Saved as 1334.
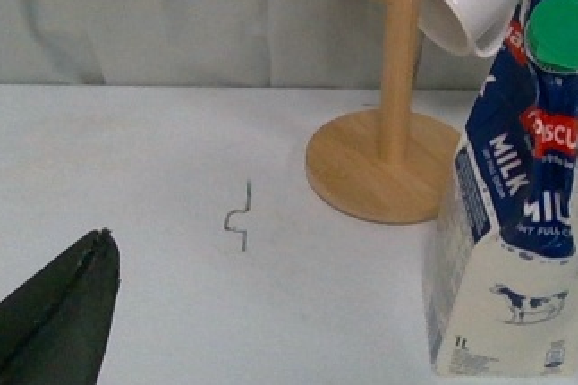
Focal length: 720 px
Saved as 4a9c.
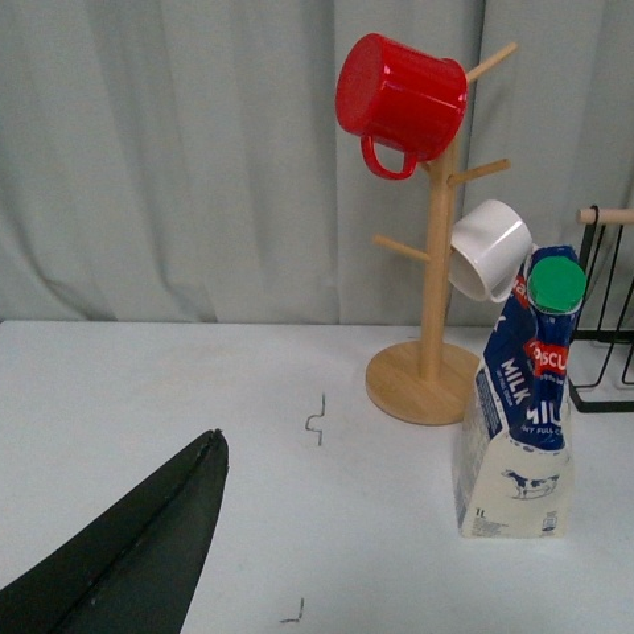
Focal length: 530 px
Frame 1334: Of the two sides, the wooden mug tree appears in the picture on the right.
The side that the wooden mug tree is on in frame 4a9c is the right.
